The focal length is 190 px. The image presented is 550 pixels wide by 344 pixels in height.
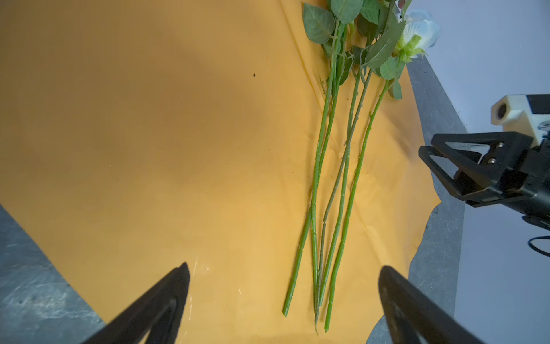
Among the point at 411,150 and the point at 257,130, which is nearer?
the point at 257,130

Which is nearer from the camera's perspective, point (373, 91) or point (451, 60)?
point (373, 91)

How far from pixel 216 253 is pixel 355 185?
215 millimetres

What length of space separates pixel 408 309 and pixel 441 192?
0.564 metres

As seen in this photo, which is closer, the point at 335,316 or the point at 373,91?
the point at 335,316

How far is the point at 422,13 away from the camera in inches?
12.80

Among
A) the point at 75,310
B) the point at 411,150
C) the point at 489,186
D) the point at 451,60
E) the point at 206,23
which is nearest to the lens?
the point at 75,310

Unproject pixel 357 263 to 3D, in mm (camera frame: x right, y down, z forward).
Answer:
(123, 138, 301)

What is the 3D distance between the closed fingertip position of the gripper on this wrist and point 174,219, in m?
0.116

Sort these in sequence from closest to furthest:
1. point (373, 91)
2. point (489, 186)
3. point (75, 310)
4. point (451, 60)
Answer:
point (75, 310), point (489, 186), point (373, 91), point (451, 60)

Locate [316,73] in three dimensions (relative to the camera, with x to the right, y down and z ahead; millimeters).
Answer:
(53, -122, 264)

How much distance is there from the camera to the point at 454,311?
0.536m

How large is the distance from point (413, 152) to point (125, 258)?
0.491 meters

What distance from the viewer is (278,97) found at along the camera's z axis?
228 millimetres

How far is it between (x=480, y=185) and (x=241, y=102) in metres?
0.299

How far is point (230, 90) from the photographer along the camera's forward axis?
0.644 ft

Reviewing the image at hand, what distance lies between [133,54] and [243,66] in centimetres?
9.5

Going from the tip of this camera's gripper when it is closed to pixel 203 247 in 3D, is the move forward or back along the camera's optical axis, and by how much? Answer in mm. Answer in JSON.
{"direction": "forward", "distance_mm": 87}

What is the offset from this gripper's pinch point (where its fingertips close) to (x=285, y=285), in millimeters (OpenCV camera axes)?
(9, 78, 135)

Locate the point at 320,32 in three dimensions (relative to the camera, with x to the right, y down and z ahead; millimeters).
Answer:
(54, -167, 251)

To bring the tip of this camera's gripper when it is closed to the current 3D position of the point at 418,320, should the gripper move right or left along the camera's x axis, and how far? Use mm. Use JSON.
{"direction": "right", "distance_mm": 50}

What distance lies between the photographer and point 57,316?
0.426 feet

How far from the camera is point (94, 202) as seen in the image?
0.461 ft

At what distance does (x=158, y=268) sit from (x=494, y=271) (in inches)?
31.88

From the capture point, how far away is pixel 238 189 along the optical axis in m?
0.200

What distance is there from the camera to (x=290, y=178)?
0.236 meters

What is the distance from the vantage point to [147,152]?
15.8 cm
